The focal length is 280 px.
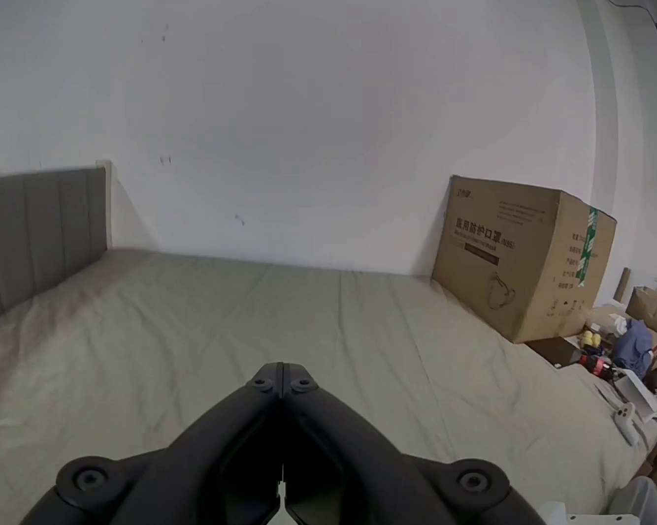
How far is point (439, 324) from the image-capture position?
0.840 metres

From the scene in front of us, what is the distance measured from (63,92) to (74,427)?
1.371m

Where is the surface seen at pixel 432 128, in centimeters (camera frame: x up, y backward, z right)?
(58.3, -110.7, 48.2)

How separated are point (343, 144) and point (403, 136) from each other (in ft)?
0.895

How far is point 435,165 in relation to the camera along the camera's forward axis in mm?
1165

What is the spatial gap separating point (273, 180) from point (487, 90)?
3.824 feet

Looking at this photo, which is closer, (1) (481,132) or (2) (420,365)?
(2) (420,365)

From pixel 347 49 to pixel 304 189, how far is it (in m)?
0.628

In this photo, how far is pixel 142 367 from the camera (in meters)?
0.420

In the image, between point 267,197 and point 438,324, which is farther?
point 267,197

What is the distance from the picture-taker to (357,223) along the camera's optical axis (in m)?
1.178

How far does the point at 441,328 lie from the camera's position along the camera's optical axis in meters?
0.811

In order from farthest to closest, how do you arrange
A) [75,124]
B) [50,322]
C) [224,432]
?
1. [75,124]
2. [50,322]
3. [224,432]

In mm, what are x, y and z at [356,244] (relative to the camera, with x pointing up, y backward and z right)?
(78, -1208, 123)

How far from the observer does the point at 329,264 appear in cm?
121.2

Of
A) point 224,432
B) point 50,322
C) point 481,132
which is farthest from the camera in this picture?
point 481,132

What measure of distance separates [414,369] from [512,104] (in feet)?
4.718

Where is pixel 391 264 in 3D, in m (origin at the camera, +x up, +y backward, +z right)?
(-0.013, -1.277, 0.290)

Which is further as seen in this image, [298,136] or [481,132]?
[481,132]

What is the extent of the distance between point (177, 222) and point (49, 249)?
1.757ft

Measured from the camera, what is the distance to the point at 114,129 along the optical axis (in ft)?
2.707

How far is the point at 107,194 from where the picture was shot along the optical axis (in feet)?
2.873

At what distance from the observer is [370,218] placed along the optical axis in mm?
1183
